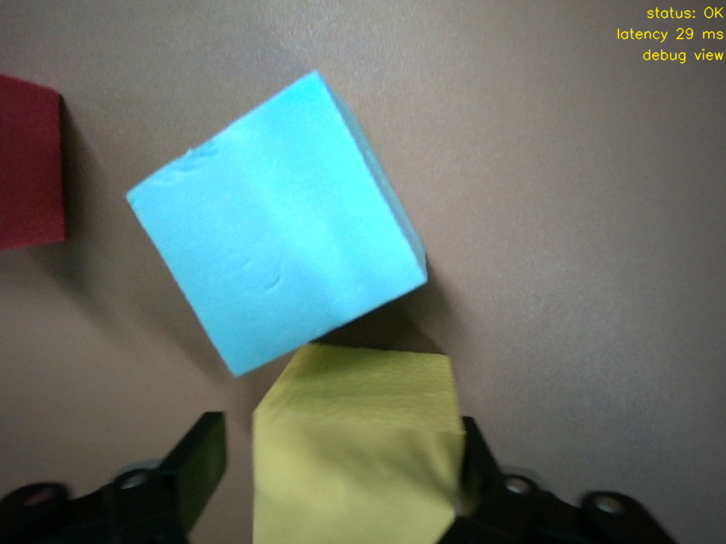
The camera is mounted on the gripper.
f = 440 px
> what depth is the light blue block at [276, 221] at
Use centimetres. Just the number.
11.2
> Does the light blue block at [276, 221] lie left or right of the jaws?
left
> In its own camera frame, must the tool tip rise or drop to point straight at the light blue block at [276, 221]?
up
